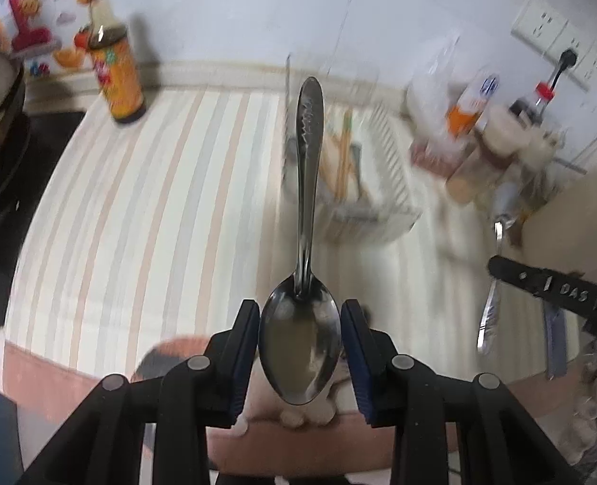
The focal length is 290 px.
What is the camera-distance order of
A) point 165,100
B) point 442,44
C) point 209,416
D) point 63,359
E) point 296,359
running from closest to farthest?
point 209,416, point 296,359, point 63,359, point 442,44, point 165,100

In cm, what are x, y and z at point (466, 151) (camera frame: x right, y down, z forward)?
(28.2, -14.9, 41.5)

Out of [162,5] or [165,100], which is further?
[165,100]

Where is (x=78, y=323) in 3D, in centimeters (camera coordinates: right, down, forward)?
(-26.8, 10.2, 27.4)

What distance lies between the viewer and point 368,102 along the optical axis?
1.543 feet

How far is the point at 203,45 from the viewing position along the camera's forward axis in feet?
1.256

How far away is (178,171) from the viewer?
376 mm

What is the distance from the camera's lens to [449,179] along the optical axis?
1.419ft

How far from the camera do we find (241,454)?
253 millimetres

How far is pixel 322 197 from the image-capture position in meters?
0.390

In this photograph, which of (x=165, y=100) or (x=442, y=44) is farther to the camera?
(x=165, y=100)

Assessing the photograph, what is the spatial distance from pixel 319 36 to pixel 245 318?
0.437 metres

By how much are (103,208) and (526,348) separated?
673 millimetres

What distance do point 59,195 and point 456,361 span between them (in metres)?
0.615

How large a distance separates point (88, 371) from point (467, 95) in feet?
2.099

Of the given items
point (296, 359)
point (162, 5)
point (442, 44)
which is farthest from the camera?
point (442, 44)

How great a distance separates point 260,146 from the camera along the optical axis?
412 mm

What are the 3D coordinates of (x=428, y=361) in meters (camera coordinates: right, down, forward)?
(0.163, 0.151, 0.323)

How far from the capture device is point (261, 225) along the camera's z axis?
36.3cm

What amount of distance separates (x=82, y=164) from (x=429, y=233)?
1.777ft

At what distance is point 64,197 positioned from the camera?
1.085 ft

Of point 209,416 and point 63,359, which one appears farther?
point 63,359

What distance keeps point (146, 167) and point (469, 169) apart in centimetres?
47.7
